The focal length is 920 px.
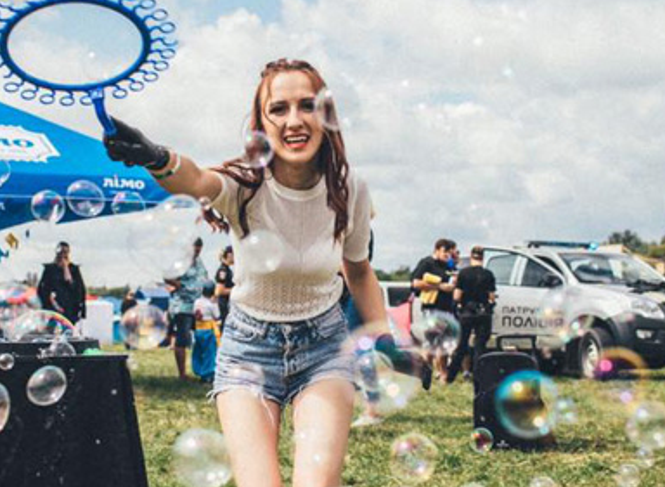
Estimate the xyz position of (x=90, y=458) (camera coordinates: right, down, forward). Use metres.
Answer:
(-1.01, 0.90, 3.89)

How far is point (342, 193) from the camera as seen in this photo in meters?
2.53

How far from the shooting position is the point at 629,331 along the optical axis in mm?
10233

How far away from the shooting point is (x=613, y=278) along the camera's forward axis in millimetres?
11369

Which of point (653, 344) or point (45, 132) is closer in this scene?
point (45, 132)

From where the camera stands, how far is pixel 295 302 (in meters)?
2.49

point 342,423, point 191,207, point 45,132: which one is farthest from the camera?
point 45,132

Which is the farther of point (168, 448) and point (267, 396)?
point (168, 448)

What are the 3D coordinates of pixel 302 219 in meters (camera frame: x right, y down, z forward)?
(-0.08, -0.07, 2.49)

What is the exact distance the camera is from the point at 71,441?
12.6ft

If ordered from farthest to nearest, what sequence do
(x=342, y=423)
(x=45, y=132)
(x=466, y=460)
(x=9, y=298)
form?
(x=45, y=132)
(x=466, y=460)
(x=9, y=298)
(x=342, y=423)

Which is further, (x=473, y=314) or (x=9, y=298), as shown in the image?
(x=473, y=314)

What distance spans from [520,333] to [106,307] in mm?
16908

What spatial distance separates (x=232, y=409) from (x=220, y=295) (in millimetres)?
7288

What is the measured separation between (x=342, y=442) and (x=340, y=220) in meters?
0.60

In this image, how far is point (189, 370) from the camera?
13.8 meters

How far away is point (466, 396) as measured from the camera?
9.66 meters

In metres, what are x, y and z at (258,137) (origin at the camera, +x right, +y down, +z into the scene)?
(-0.20, -0.29, 2.55)

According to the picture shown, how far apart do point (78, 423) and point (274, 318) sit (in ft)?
5.68

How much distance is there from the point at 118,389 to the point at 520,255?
897cm

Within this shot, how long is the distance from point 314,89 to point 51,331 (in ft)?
9.17

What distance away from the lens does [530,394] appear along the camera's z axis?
6.41 metres

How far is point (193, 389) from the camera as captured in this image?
1043 centimetres
